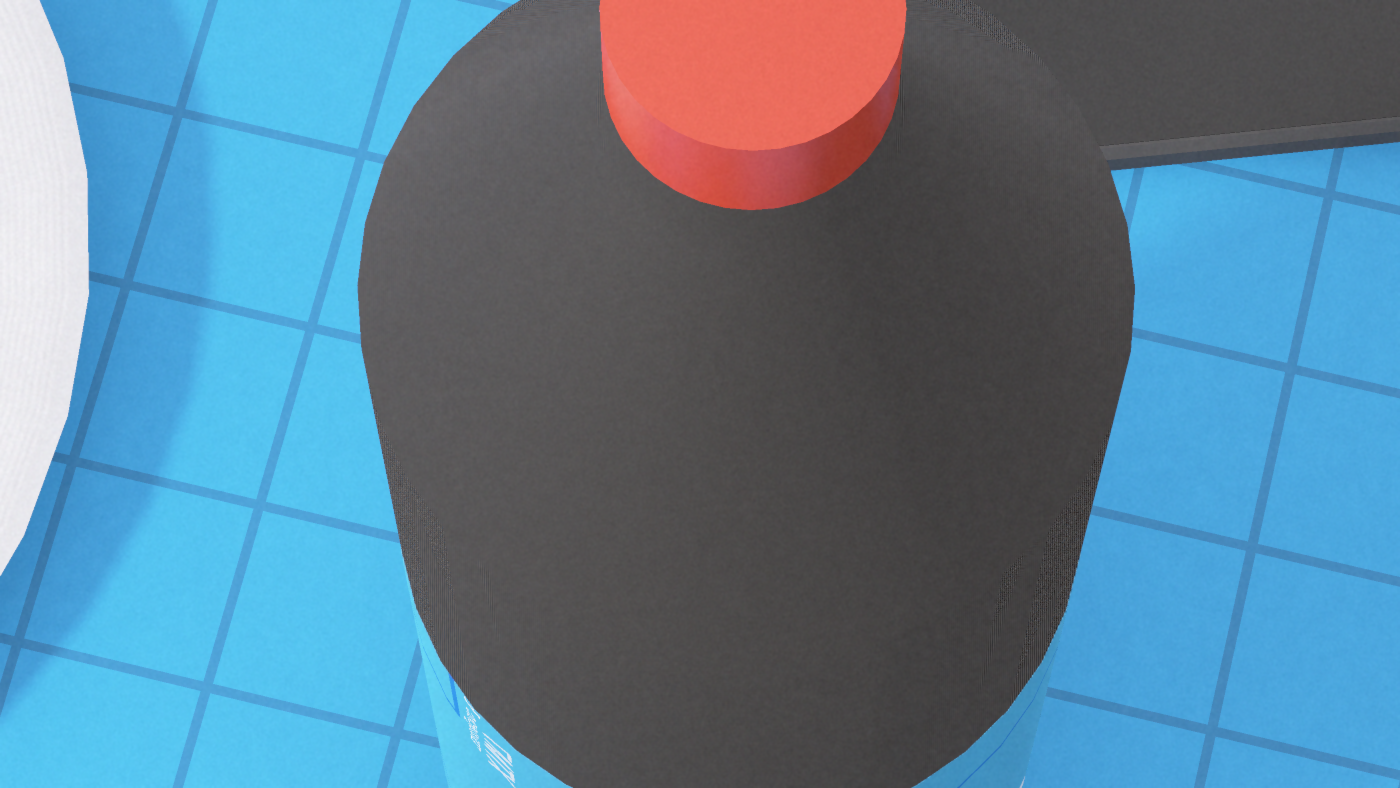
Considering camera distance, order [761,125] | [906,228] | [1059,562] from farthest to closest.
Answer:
[1059,562]
[906,228]
[761,125]

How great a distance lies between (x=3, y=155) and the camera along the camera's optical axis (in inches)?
30.82

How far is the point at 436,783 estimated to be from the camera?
76.7 centimetres

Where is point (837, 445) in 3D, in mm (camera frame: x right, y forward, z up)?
(15, 512, -5)

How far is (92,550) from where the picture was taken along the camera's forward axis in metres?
0.78

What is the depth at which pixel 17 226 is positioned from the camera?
2.553ft

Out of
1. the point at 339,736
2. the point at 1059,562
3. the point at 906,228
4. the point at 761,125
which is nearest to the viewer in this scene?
the point at 761,125

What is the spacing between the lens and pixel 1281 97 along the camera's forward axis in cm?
79.7

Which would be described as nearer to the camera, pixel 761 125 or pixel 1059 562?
pixel 761 125

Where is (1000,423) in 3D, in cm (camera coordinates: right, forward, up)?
(3.3, 52.4, -0.3)

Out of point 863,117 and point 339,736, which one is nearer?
point 863,117

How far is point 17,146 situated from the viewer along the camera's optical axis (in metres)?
0.78

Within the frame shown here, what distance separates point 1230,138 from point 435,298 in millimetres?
292

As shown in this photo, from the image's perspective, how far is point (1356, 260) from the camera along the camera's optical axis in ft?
2.61

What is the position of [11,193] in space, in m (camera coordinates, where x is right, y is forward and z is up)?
(-0.111, 0.781, 0.032)

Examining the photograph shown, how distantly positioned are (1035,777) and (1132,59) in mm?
122

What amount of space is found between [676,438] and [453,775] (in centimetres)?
18.3

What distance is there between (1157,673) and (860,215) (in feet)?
0.96

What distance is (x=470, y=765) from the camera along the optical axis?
65.0 cm

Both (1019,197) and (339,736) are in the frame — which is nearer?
(1019,197)

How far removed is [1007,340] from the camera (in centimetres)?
52.0

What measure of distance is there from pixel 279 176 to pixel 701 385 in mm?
306

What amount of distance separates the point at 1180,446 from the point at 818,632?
264 millimetres
